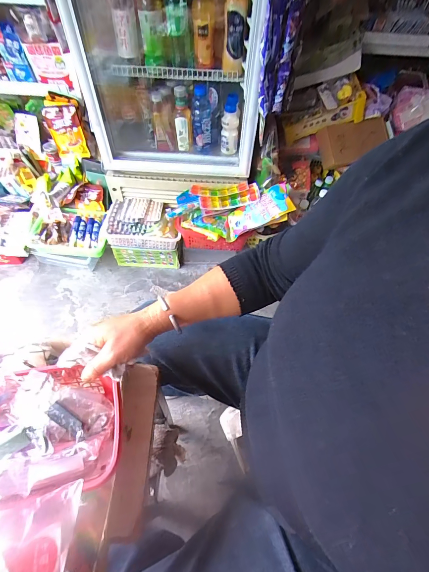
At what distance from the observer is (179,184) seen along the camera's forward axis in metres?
1.045

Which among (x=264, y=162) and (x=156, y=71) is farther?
(x=264, y=162)

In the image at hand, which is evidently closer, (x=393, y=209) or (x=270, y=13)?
(x=393, y=209)

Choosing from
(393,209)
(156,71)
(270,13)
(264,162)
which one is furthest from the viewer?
(264,162)

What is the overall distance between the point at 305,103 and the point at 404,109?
462 mm

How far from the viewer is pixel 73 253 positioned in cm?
103.8

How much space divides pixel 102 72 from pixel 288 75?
1318 mm

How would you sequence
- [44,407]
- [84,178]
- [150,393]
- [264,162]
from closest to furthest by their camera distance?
1. [44,407]
2. [150,393]
3. [264,162]
4. [84,178]

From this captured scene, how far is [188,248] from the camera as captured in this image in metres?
1.078

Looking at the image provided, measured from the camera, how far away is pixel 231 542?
408mm

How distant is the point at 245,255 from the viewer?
0.421m

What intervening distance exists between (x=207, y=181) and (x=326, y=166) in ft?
1.560

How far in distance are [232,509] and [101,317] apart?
74.6 cm

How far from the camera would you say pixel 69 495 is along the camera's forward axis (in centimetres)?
22.3

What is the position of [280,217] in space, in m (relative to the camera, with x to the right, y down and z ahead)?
(0.206, -0.213, 0.918)

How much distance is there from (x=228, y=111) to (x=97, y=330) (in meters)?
0.870

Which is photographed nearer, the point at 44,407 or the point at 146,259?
the point at 44,407

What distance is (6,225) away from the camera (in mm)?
1052

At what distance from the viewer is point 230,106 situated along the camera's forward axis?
941 millimetres

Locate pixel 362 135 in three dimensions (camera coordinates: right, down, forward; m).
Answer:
(0.551, -0.562, 1.091)

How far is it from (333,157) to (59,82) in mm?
987

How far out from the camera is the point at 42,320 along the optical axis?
0.995 m

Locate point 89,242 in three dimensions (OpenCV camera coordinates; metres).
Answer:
(-0.445, -0.154, 1.041)
